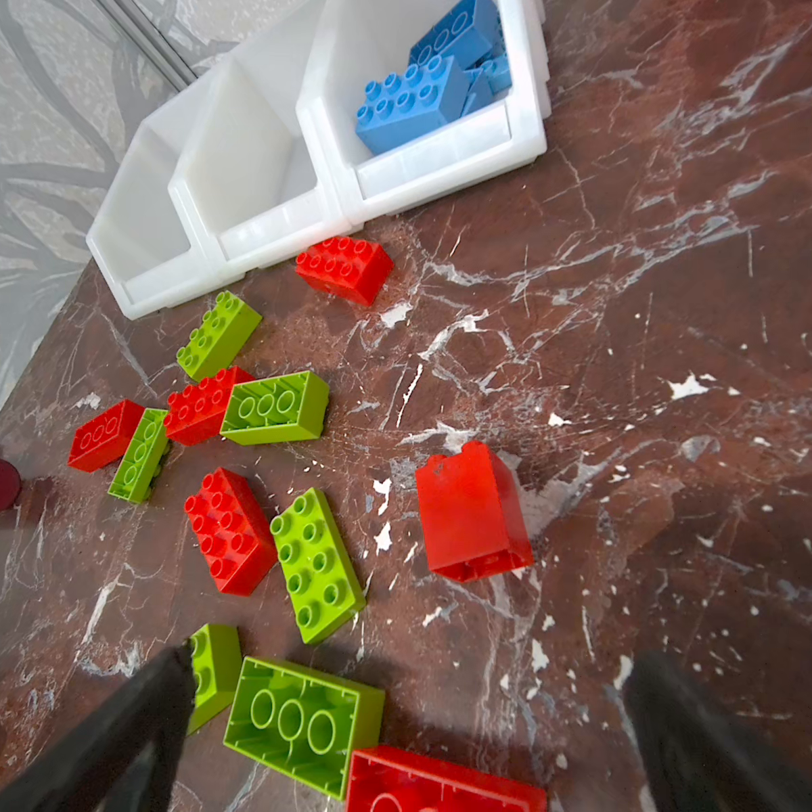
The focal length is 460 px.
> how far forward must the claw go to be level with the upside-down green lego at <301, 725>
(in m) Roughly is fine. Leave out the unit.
0.05
